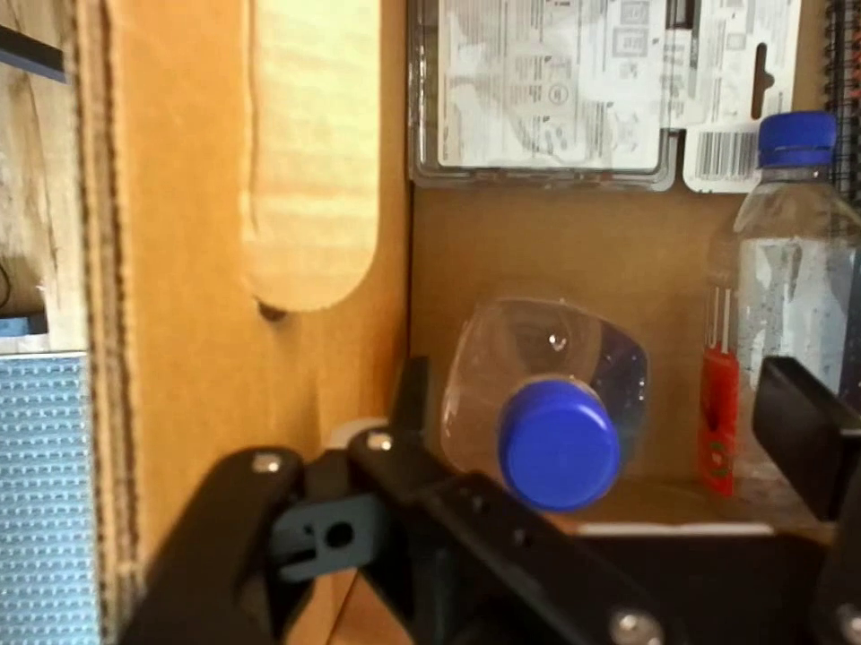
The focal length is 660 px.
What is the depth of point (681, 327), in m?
0.334
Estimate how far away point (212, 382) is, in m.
0.110
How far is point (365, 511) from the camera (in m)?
0.112
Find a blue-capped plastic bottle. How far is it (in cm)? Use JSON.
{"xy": [543, 401], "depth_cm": 16.1}
